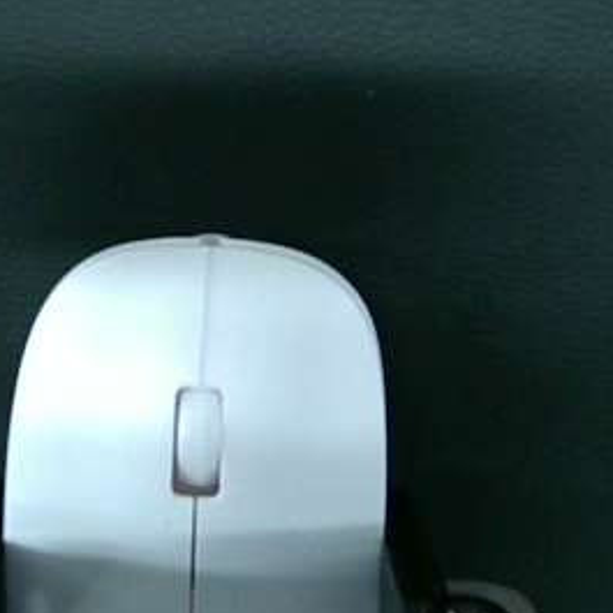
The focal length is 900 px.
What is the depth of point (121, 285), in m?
0.133
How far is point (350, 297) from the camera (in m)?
0.135
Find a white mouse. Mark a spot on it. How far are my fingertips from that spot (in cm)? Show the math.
Where the fingertips would meet: pixel (198, 531), depth ≈ 16.4 cm
White mouse: pixel (193, 517), depth ≈ 12.8 cm
Ahead = object depth − fingertip depth = 12.8 − 16.4 = -3.6 cm
Right of the fingertips ≈ 0.2 cm
Down from the fingertips ≈ -1.6 cm
Distance = √(ahead² + right² + down²) = √((-3.6)² + 0.2² + (-1.6)²) = 3.9 cm
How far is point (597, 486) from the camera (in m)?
0.158
